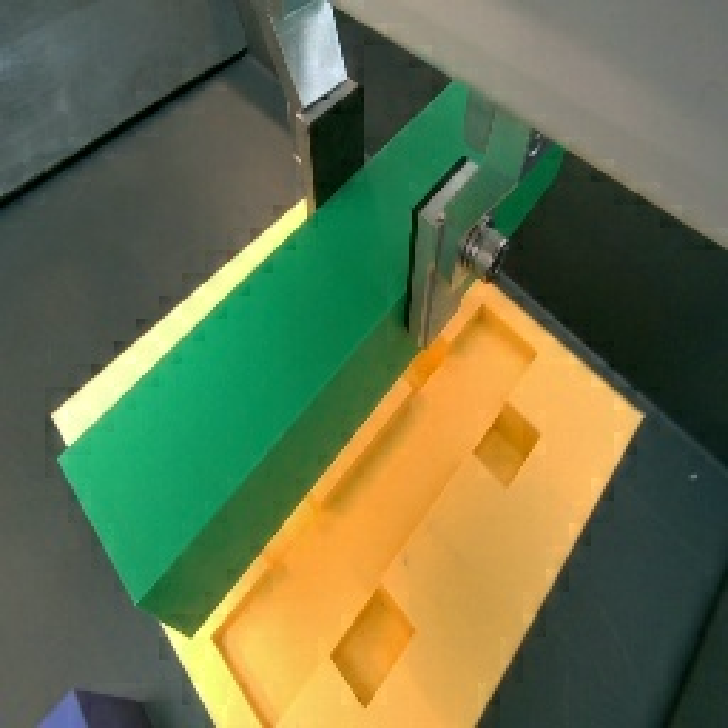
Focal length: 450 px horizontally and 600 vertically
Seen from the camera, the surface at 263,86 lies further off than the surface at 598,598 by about 20.9 cm.
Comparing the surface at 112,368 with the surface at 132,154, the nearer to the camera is the surface at 112,368.
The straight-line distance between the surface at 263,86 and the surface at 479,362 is 33.8 cm.
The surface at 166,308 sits 34.0 cm from the camera.
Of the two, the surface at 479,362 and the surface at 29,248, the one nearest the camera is the surface at 479,362.
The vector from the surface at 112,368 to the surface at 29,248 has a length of 18.8 cm.
